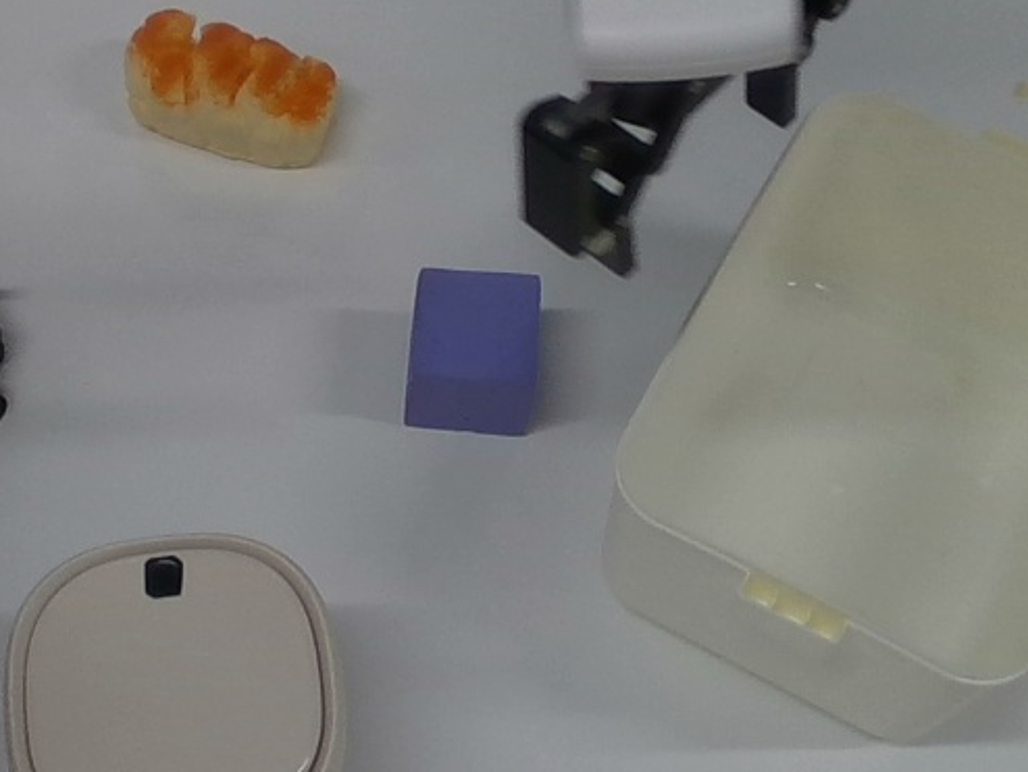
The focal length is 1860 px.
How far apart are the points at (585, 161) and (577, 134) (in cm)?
1.4
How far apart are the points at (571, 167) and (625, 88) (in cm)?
3.3
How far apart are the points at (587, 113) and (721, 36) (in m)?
0.112
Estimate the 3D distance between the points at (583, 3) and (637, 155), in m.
0.134
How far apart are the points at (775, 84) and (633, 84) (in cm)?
11.3
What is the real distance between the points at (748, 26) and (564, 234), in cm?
15.2
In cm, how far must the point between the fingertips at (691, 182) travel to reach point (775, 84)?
4.9
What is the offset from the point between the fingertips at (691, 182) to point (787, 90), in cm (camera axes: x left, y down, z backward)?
-3.4, -3.3, 1.6
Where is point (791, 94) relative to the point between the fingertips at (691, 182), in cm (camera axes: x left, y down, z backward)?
-3.6, -3.2, 1.5
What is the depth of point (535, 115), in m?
0.635
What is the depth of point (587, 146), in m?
0.631
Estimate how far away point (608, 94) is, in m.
0.638
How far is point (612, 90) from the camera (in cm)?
63.9
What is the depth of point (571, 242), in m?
0.670
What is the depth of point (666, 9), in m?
0.528
